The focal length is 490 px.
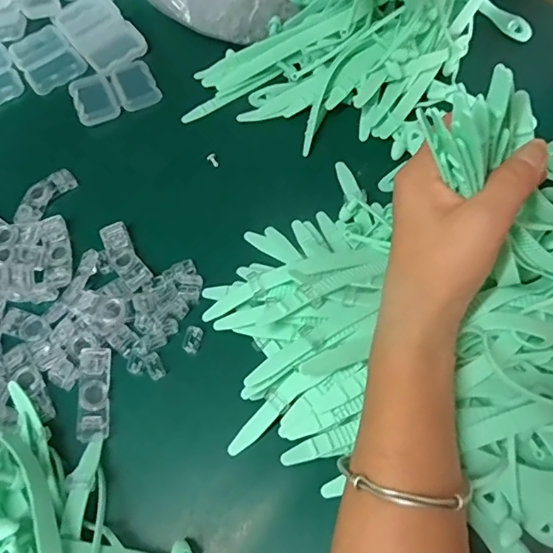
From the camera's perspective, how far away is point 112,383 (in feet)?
1.092

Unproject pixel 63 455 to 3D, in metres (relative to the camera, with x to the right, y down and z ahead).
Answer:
(-0.138, 0.116, 0.316)

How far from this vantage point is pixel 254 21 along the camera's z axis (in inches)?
17.62

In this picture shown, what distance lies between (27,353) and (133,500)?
12.6 cm

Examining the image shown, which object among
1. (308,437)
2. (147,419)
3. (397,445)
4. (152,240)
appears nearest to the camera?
(397,445)

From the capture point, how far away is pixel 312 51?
415 mm

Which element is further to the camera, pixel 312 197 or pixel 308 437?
pixel 312 197

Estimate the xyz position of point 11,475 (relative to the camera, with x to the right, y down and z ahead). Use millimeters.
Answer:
(-152, 114, 280)

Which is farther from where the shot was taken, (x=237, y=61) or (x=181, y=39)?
(x=181, y=39)

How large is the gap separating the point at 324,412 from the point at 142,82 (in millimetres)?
340

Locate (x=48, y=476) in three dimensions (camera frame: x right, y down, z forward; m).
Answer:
(-0.137, 0.120, 0.293)

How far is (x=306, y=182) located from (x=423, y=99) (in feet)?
0.414

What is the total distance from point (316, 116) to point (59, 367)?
27.5cm

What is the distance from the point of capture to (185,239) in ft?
1.244

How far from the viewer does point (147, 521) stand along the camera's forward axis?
299 millimetres

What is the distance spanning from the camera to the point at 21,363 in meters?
0.338

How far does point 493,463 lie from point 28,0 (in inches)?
23.20

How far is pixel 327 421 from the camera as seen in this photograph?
292 mm

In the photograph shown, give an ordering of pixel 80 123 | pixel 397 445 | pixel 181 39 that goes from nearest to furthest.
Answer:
pixel 397 445
pixel 80 123
pixel 181 39

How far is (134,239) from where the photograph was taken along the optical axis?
1.246 feet

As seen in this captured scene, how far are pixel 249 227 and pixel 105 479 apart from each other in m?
0.200

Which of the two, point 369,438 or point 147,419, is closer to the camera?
point 369,438

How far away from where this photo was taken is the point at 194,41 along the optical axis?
485mm
